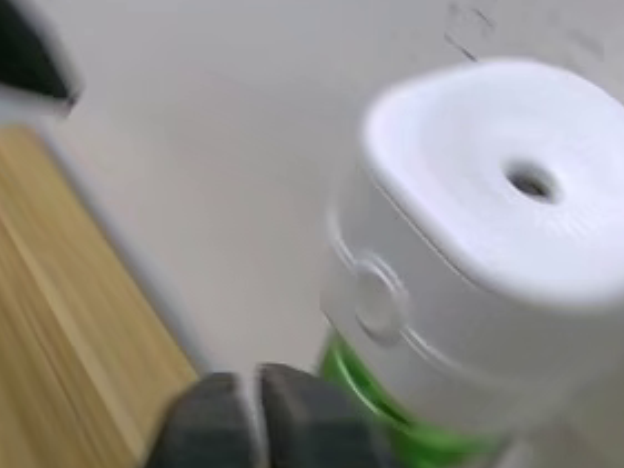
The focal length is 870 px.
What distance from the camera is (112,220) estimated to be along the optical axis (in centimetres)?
56.5

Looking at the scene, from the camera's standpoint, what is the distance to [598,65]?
0.190 m

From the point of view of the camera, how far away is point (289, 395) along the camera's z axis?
0.271 ft

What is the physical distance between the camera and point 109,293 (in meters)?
0.499

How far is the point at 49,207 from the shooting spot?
556mm

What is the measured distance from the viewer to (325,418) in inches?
3.12

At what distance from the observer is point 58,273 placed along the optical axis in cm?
50.5

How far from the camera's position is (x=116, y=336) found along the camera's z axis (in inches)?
18.60

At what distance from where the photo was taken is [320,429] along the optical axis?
0.253ft
